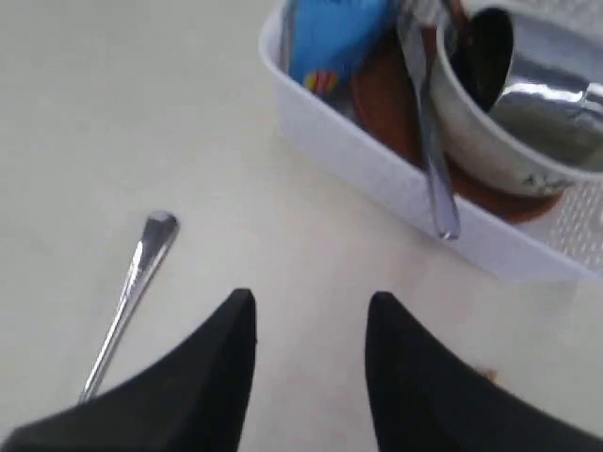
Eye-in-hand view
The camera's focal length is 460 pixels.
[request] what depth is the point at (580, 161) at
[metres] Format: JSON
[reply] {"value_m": 0.250}
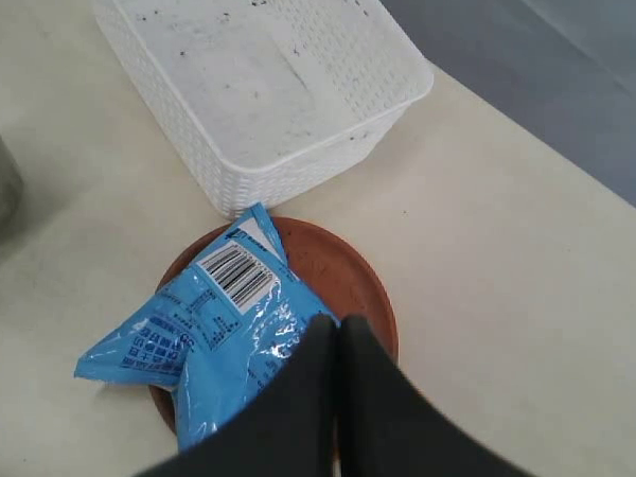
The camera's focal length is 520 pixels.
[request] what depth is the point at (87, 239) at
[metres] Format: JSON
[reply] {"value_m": 0.324}
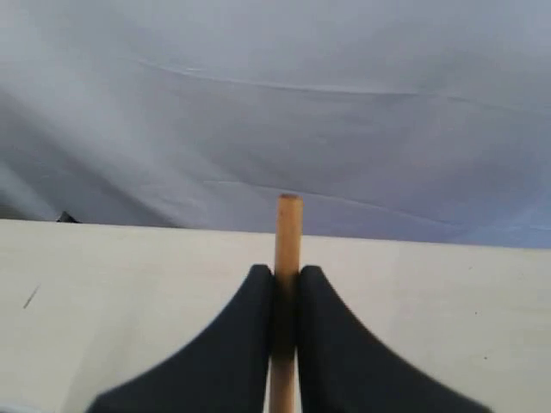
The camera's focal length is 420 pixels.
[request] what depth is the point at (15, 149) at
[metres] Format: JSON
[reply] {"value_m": 0.795}
